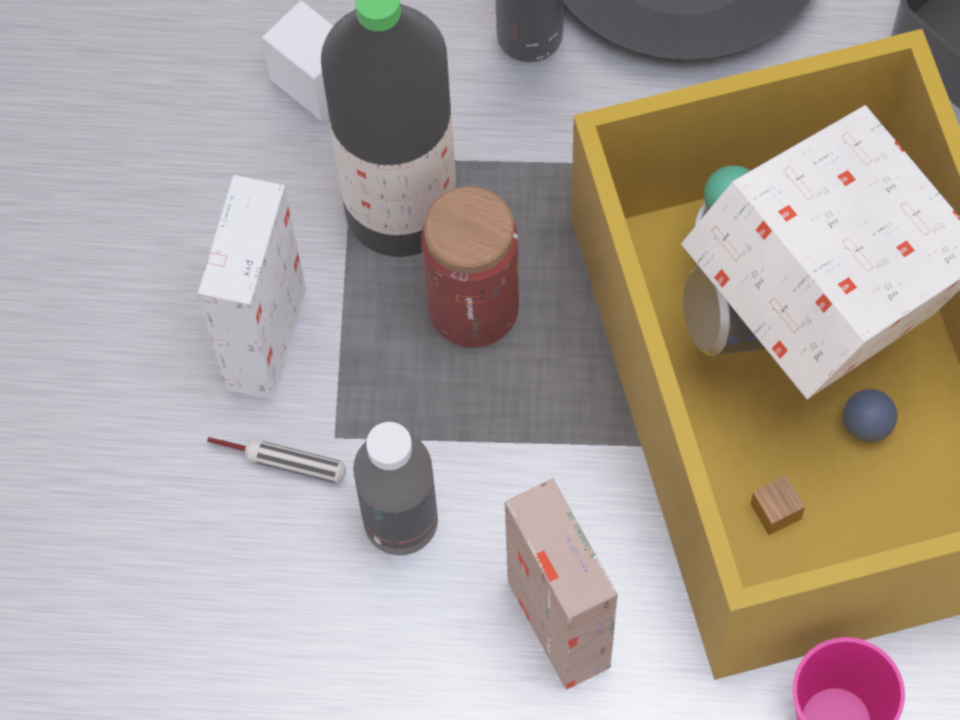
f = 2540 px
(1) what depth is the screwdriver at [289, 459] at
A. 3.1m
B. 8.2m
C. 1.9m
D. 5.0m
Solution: C. 1.9m
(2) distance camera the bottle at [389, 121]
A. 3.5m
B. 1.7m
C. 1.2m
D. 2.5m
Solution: B. 1.7m
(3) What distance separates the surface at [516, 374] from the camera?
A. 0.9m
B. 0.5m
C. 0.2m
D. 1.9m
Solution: D. 1.9m
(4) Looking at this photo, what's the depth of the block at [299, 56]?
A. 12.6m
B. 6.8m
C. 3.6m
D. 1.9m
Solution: D. 1.9m
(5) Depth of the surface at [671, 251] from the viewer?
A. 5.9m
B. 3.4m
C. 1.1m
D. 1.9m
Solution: D. 1.9m
